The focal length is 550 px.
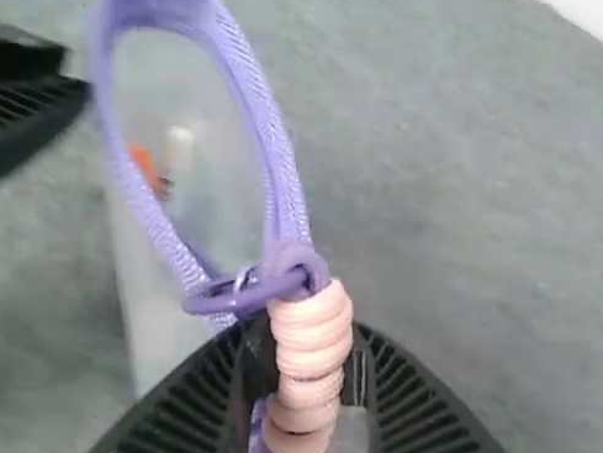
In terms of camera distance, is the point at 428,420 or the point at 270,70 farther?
the point at 270,70

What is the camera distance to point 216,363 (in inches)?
4.41

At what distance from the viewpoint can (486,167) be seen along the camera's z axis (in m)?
0.39

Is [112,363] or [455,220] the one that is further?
[455,220]

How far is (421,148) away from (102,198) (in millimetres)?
209

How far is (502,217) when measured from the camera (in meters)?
0.38

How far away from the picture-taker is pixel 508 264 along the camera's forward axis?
1.193 ft

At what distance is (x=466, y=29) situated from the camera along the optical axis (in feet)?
1.41

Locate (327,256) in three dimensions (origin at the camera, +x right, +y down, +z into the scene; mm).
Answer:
(16, 19, 348)

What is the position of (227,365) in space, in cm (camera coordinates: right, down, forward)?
(-1.5, 2.8, 11.2)

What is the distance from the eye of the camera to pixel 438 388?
0.331ft

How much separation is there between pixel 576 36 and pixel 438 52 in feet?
0.41

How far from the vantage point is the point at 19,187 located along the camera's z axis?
33.6 cm

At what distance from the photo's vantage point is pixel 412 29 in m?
0.42

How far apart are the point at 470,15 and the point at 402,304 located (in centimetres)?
24.3

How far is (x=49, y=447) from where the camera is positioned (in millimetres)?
290

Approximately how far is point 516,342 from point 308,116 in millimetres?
202

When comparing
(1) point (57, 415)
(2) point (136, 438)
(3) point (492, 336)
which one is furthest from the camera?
(3) point (492, 336)

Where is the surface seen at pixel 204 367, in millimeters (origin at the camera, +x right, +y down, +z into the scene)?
(-19, 27, 110)

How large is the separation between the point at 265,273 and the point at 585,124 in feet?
1.26

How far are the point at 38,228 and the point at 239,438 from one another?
0.879 feet

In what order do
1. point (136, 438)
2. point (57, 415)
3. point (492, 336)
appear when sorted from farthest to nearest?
1. point (492, 336)
2. point (57, 415)
3. point (136, 438)
